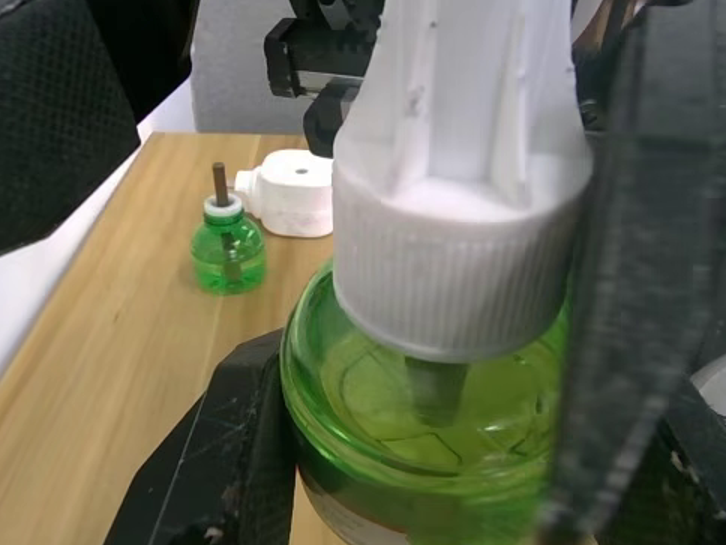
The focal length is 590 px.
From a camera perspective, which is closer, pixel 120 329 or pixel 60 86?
pixel 60 86

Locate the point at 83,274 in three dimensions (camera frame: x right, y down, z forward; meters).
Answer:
(-0.193, 0.001, 0.413)

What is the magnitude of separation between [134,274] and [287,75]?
1.075 feet

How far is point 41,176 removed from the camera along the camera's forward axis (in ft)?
0.229

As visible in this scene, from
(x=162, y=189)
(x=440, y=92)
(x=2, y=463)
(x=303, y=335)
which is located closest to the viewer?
(x=440, y=92)

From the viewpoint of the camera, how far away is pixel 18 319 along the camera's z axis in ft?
1.170

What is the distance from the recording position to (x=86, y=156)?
0.076 m

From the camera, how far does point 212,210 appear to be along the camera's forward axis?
0.366 m

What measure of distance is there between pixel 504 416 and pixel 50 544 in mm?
270

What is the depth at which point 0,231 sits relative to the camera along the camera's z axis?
66 millimetres

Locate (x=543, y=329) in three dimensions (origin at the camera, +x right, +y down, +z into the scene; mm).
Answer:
(19, 6, 61)

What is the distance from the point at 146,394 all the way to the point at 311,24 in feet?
0.879

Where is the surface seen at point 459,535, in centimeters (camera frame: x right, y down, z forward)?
(1.2, 3.3, 7.2)

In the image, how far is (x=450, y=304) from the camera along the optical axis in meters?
0.056

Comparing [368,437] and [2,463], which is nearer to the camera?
[368,437]

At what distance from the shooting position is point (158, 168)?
1.751 feet

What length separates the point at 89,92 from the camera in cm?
7.6

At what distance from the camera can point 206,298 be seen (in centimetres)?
39.9

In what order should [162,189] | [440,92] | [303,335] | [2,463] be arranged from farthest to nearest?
[162,189], [2,463], [303,335], [440,92]

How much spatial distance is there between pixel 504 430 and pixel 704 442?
0.022 metres

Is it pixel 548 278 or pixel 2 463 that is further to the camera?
pixel 2 463
